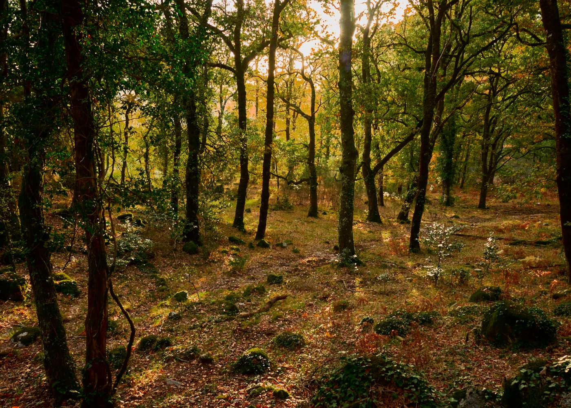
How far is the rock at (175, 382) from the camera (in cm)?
691.4
